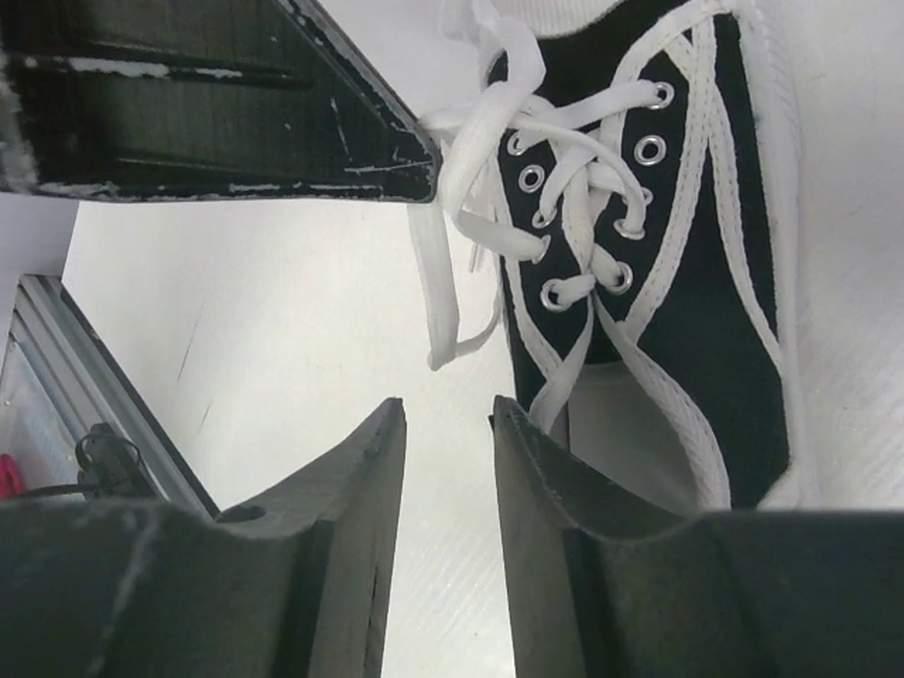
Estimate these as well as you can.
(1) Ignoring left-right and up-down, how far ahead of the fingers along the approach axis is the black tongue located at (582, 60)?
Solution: 9.6cm.
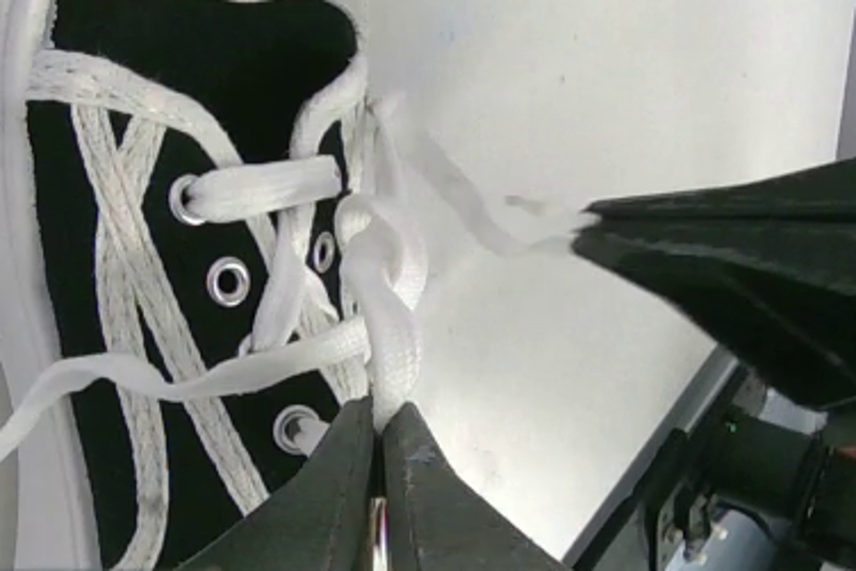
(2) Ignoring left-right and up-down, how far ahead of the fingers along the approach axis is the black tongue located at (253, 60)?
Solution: 6.5cm.
